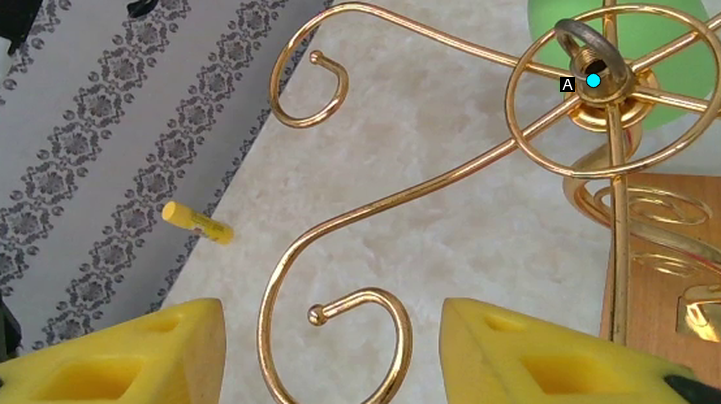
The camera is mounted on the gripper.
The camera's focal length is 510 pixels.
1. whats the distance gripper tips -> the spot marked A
About 9.5 cm.
